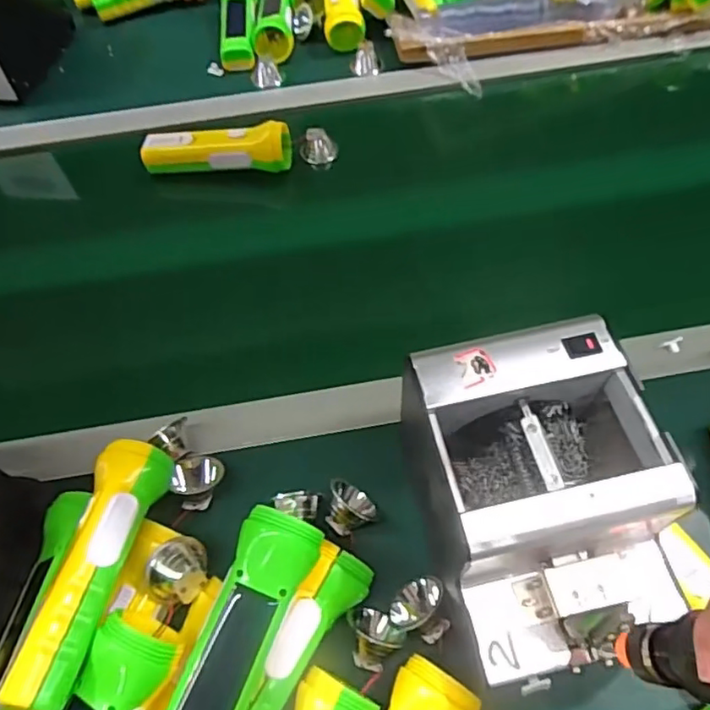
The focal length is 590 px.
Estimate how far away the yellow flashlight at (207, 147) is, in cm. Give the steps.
Endpoints: (140, 148), (292, 146)
Physical span: about 17.1 cm
Span in pixels = sqrt((292 - 140)^2 + (148 - 146)^2) = 152 px
Distance = focal length * physical span / span in pixels = 590 * 17.1 / 152 = 66.4 cm
